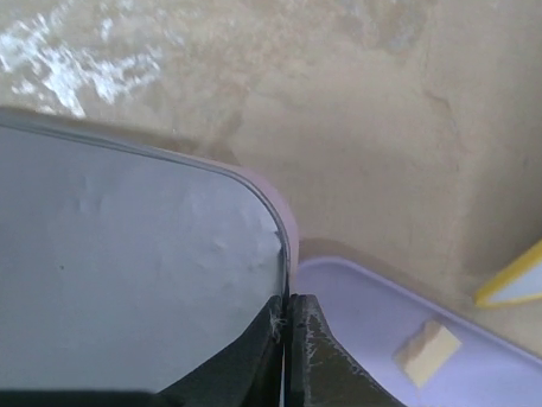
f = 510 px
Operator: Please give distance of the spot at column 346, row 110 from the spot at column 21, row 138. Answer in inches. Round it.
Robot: Close to 6 in.
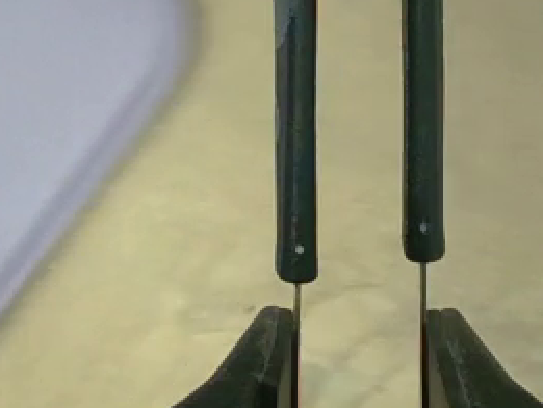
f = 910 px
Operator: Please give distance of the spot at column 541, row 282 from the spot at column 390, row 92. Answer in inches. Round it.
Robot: Close to 4 in.
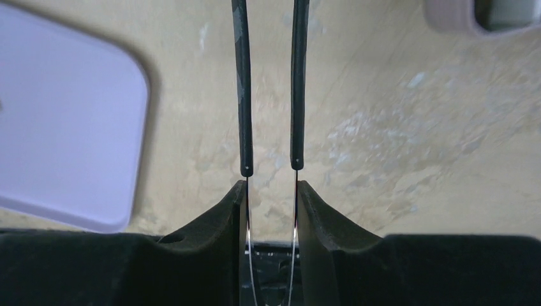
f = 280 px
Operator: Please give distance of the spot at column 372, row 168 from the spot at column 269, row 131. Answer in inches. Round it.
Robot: Close to 5 in.
